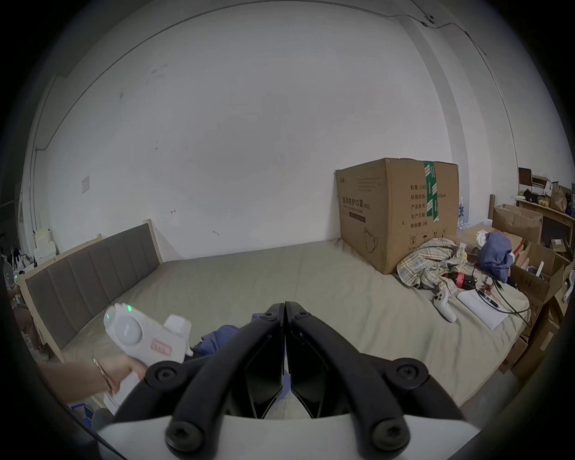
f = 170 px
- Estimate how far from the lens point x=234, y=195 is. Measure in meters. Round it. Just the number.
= 1.13
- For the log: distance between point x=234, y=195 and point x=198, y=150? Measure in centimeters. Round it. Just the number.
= 44
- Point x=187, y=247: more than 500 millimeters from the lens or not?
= yes
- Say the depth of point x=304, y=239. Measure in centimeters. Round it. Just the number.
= 124
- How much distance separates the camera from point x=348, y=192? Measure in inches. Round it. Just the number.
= 38
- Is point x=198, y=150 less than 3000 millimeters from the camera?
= yes
